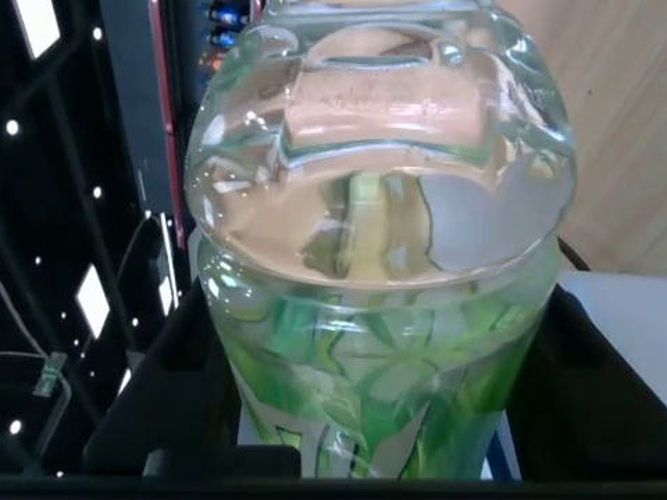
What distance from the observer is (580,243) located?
0.270 m

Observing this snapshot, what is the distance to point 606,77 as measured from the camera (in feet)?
0.869

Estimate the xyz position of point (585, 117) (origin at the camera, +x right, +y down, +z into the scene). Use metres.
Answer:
(0.154, -0.082, 0.280)

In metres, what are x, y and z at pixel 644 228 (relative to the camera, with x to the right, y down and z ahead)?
(0.153, -0.011, 0.226)

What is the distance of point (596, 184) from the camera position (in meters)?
0.264

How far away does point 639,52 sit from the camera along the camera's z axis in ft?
0.790

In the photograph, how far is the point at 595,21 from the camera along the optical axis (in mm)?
280

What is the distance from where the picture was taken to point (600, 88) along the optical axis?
26.9 cm

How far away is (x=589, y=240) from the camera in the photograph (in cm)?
26.3

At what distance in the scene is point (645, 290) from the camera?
14.0 cm

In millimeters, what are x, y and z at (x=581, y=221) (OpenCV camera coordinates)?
(148, -17, 274)

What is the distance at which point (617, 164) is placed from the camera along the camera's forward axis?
0.248 meters

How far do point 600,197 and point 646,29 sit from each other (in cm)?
8.9
